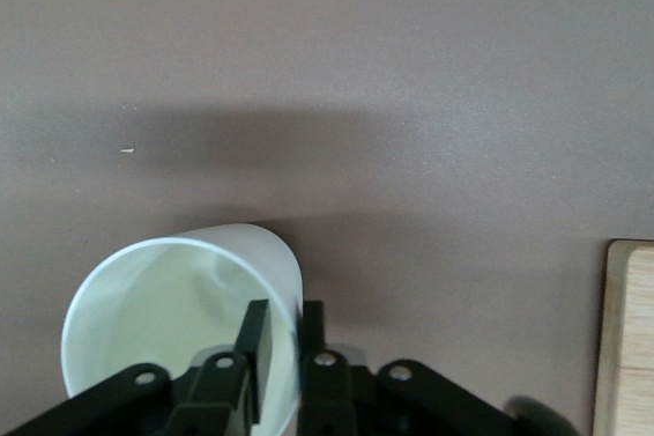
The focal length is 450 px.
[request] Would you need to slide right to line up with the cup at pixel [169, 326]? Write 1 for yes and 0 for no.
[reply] 0
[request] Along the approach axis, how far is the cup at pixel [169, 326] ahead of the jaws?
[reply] 0.8in
